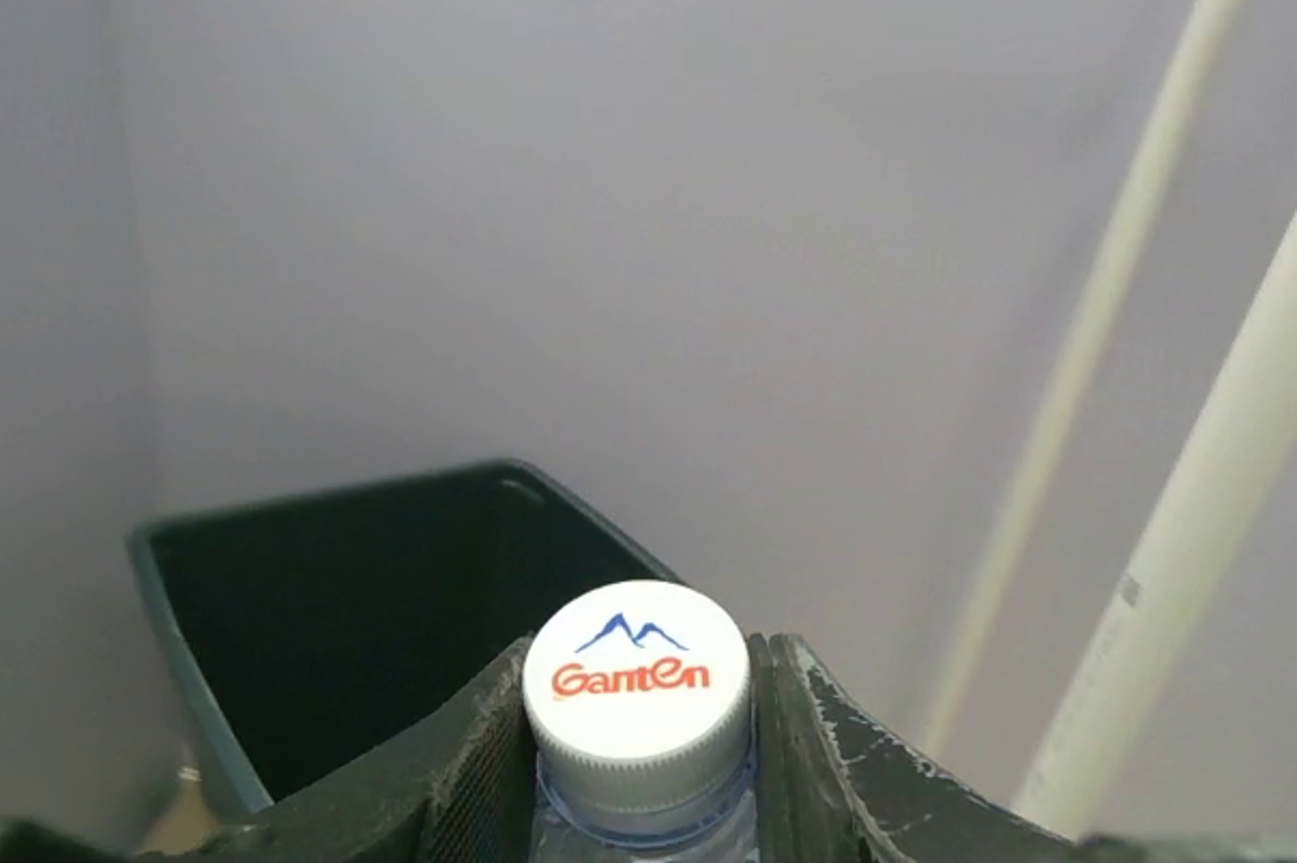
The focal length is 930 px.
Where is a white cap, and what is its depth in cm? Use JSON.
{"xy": [640, 660], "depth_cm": 12.3}
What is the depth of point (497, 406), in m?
0.718
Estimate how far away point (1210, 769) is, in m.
0.873
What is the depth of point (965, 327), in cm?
67.9
